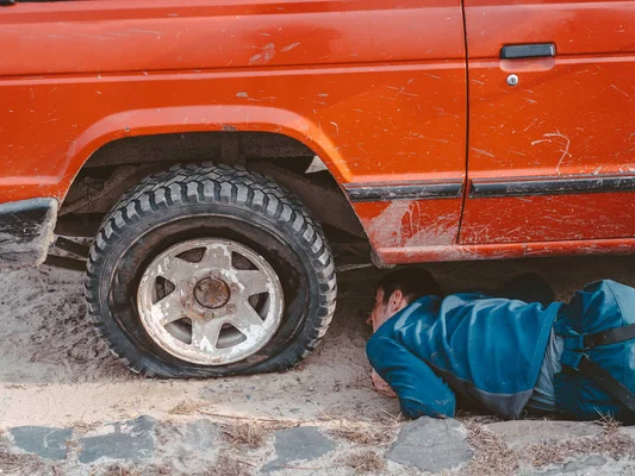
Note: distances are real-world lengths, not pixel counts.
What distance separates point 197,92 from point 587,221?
5.12 ft

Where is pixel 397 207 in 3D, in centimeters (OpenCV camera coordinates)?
(30, -11, 341)

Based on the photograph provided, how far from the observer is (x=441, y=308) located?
355 cm

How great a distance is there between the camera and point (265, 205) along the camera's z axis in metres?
3.42

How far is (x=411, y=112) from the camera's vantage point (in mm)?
3240

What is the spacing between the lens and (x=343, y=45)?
3.14 m

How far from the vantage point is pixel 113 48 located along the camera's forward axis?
10.3 ft

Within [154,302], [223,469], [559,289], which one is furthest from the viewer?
[559,289]

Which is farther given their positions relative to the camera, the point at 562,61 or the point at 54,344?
the point at 54,344

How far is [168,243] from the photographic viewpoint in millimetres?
3514

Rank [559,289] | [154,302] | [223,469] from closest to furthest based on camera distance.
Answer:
[223,469]
[154,302]
[559,289]

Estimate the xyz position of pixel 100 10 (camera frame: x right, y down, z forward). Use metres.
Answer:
(-0.75, -0.79, 3.13)

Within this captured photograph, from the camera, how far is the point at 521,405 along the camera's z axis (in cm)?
330

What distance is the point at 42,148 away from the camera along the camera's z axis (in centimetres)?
324

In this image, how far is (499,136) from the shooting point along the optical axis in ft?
10.8

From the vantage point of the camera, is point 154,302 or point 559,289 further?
point 559,289

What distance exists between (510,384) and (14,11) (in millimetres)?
2185

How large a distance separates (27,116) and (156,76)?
478mm

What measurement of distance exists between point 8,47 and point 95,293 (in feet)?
3.27

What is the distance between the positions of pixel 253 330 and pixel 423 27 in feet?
4.48

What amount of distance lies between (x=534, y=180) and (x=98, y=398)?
1.91 m

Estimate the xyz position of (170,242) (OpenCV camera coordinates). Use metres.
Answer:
(-0.57, 0.02, 3.51)
